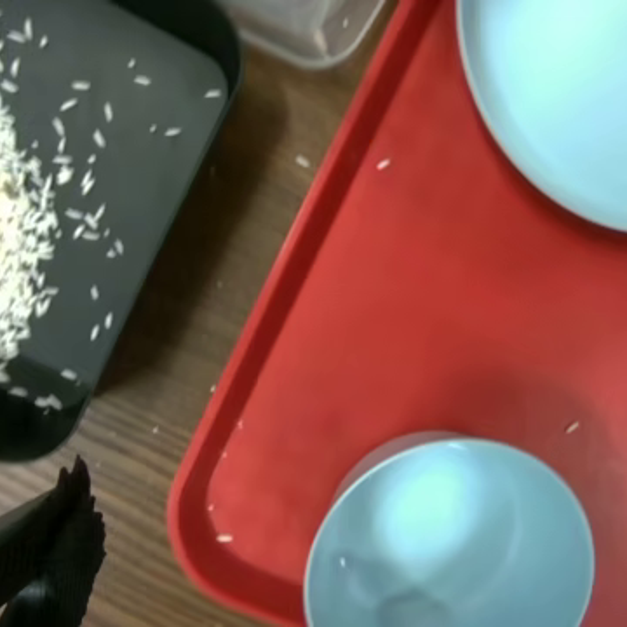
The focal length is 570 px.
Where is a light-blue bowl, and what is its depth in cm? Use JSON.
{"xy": [451, 547], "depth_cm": 27.2}
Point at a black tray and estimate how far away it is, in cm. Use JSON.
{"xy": [169, 33], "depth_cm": 23.0}
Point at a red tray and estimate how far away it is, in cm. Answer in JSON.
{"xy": [464, 314], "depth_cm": 26.2}
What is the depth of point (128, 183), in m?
0.236
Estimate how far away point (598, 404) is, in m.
0.276
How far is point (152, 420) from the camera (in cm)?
25.1
